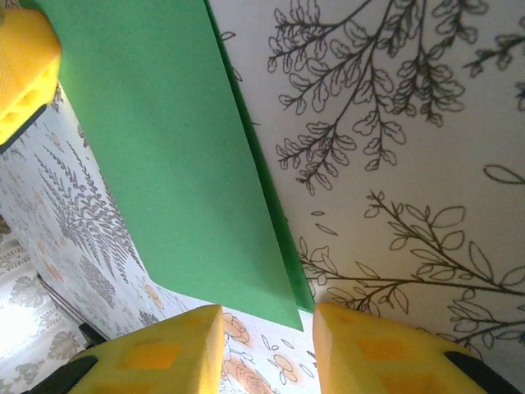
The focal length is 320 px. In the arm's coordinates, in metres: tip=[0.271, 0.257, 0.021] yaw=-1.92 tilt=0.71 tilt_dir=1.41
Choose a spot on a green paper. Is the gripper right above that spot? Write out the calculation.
Green paper: pixel (144, 80)
Going straight down, the gripper lands at: (286, 300)
Error right in the picture ≈ -0.052 m
Error up in the picture ≈ 0.059 m
Picture right, in the arm's axes = (cos(yaw), sin(yaw)) = (cos(-1.92), sin(-1.92)) = (-0.342, -0.940)
Picture up, in the arm's axes = (-sin(yaw), cos(yaw)) = (0.940, -0.342)
Move = error right × picture right + error up × picture up = -0.052 × (-0.342, -0.940) + 0.059 × (0.940, -0.342) = (0.073, 0.029) m
Goal = tip + move = (0.271, 0.257) + (0.073, 0.029) = (0.344, 0.286) m
Distance to move = √(0.073² + 0.029²) = 0.079 m
Lined up (within 0.02 m)? 0.079 ≥ 0.02, so no
